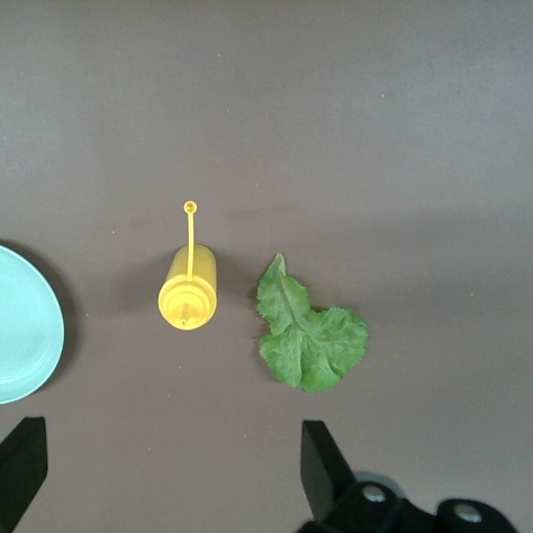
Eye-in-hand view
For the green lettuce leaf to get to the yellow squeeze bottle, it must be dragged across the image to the left.
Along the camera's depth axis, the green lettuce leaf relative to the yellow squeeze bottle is farther.
